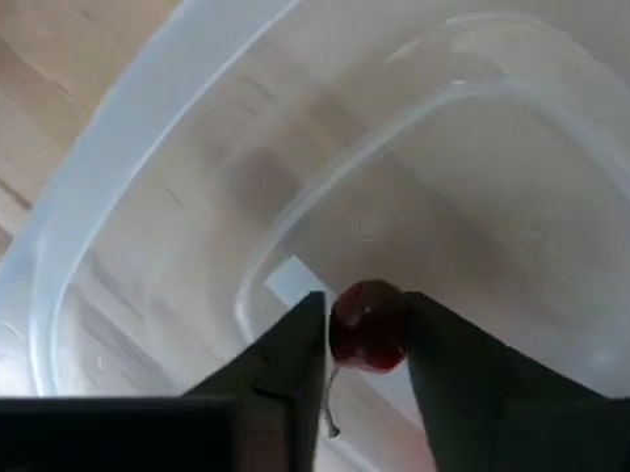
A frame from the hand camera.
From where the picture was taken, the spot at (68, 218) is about 11.8 cm away.
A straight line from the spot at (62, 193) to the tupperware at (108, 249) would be 1.9 cm long.
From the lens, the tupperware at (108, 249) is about 11.9 cm away.
